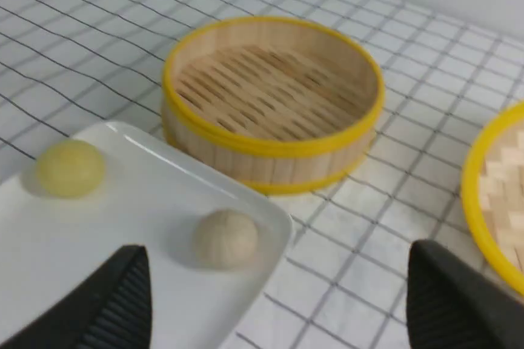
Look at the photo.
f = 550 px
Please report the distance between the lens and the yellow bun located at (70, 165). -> 0.467 metres from the camera.
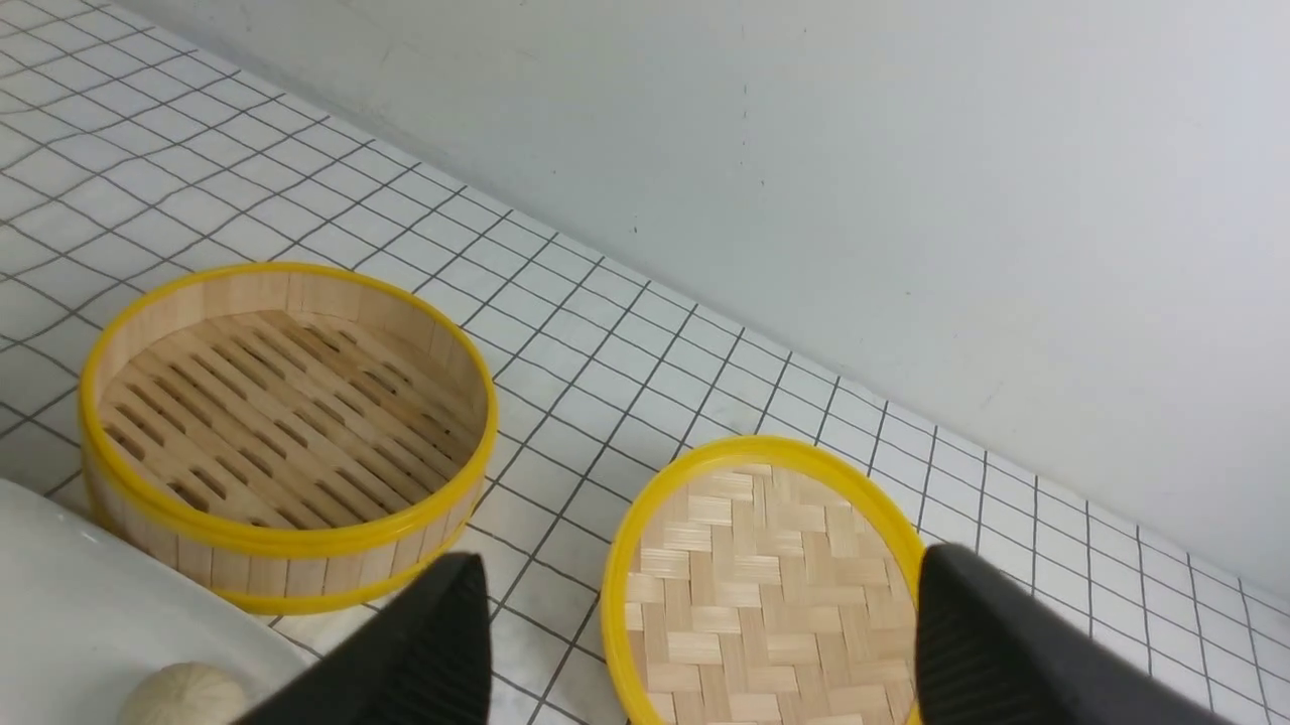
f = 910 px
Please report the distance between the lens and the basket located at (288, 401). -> 0.570 metres from the camera.
